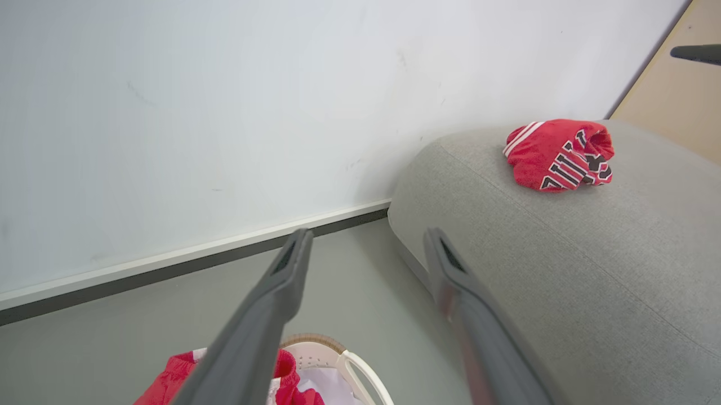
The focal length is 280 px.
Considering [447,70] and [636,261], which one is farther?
[447,70]

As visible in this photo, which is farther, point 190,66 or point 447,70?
point 447,70

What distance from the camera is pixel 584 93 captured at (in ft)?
3.379

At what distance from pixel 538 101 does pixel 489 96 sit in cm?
27.7

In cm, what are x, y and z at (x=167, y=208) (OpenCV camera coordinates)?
(-33.1, -0.9, 46.5)

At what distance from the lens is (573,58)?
2.680 ft

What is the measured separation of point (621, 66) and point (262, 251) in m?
1.525

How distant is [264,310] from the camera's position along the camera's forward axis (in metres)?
0.071

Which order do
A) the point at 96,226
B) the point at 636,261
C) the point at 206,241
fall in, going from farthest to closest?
the point at 206,241
the point at 96,226
the point at 636,261

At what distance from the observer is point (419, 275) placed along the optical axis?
24.48 inches

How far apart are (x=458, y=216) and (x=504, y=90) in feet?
1.626

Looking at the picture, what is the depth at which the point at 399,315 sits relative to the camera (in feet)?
1.958

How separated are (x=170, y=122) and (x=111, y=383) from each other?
1.346 feet

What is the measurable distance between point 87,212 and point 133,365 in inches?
10.04

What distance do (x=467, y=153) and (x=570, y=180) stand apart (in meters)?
0.166

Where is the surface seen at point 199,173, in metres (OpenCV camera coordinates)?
(-0.270, -0.068, 0.457)

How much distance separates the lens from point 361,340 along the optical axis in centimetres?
54.0

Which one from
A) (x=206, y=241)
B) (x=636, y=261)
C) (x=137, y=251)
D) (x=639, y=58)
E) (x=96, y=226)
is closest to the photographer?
(x=636, y=261)

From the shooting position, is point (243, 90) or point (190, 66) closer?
point (190, 66)

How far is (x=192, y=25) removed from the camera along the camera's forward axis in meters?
0.331

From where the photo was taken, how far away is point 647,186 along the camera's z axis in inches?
18.00

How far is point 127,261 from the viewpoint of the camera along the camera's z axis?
1.586 feet

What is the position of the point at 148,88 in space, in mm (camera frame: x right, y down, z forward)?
(-276, -164, 348)
